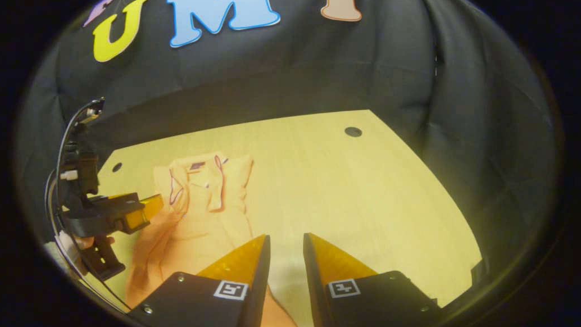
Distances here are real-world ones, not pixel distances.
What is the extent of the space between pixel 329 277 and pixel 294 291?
0.195 m

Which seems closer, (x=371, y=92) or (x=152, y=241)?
(x=152, y=241)

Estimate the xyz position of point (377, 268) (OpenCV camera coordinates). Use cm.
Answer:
(14.3, 19.5, 22.2)

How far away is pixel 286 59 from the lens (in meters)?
0.491

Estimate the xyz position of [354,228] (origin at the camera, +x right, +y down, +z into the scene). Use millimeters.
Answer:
(115, 133, 292)

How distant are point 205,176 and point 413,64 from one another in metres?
0.830

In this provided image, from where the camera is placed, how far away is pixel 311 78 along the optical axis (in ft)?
1.799

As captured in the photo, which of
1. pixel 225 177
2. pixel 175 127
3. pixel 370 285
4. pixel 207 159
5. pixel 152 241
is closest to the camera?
pixel 370 285

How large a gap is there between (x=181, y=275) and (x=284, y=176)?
354 millimetres

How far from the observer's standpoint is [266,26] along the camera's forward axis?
0.399 m

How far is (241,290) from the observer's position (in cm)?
6.3

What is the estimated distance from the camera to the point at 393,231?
0.902 feet

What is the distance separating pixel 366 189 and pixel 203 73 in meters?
0.611

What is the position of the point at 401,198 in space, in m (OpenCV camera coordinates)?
(0.240, 0.087, 0.330)

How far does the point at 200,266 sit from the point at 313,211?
241 millimetres

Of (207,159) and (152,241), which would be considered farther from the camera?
(207,159)

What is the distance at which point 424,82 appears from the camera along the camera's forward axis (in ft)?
1.639

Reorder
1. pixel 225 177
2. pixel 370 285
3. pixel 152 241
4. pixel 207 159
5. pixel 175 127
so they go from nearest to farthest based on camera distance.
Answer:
pixel 370 285
pixel 152 241
pixel 225 177
pixel 207 159
pixel 175 127

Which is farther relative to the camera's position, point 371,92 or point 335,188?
point 371,92

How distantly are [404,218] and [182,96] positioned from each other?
75.3cm

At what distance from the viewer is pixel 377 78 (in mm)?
542

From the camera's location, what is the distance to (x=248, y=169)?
0.438 metres

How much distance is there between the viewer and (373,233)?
27.8cm
